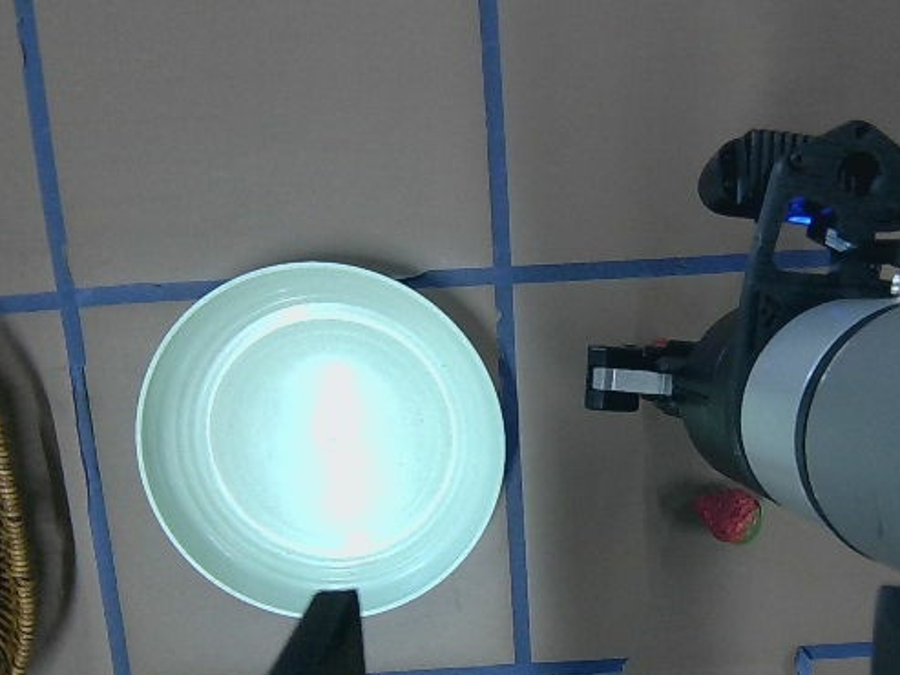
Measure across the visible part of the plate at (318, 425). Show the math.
Physical size ≈ 19.6 cm
Opposite edges: (137, 438), (502, 438)
Size in the image = 502 - 137 = 365 px
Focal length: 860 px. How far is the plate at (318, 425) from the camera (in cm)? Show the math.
Depth = focal length * physical size / size in the image = 860 * 19.6 / 365 = 46.2 cm
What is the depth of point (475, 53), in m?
0.448
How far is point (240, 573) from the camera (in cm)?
48.1
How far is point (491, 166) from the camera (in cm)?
45.9
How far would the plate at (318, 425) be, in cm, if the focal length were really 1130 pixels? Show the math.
Depth = focal length * physical size / size in the image = 1130 * 19.6 / 365 = 60.7 cm
